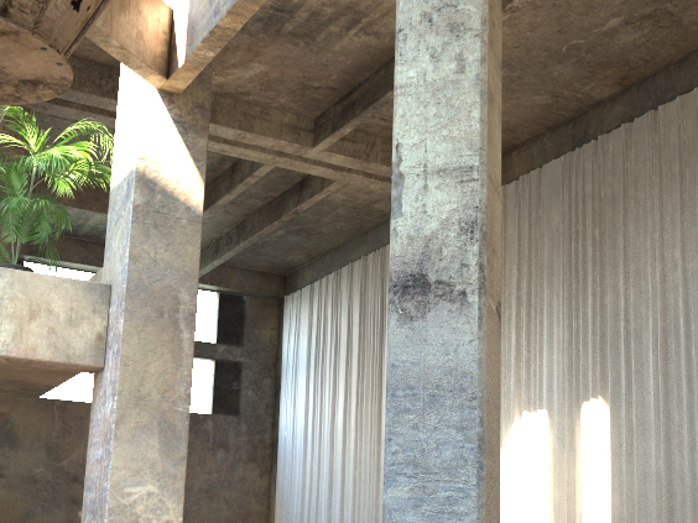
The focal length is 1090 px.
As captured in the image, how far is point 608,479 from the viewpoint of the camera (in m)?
15.8

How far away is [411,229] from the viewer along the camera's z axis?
11.9ft

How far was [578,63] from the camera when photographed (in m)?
16.5

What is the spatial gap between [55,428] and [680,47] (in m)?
16.3

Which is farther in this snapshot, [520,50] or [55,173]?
[520,50]

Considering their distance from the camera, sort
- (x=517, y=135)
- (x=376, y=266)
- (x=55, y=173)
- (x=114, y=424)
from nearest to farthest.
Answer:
(x=114, y=424)
(x=55, y=173)
(x=517, y=135)
(x=376, y=266)

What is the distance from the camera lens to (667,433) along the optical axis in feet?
48.5

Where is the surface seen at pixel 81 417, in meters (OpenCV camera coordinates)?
(-6.10, 3.59, 25.37)

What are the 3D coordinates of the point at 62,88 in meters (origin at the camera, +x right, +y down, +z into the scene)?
(-1.22, -0.73, 4.86)

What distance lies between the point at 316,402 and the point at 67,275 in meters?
31.3

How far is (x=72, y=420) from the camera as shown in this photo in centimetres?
2527

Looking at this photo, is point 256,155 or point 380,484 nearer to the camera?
point 256,155

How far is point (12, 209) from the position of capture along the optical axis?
388 inches

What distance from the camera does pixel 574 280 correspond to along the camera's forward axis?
17261 millimetres

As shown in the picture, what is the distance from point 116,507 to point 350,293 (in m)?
16.1

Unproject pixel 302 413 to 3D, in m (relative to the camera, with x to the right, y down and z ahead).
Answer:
(-1.09, 3.60, 25.71)

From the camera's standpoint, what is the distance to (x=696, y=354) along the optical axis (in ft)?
47.8

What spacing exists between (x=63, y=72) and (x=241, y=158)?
633 inches

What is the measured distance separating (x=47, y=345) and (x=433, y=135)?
605 centimetres

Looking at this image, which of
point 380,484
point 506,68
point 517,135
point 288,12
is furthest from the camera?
point 380,484

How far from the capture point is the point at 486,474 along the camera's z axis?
3362mm

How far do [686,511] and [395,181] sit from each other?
1200cm
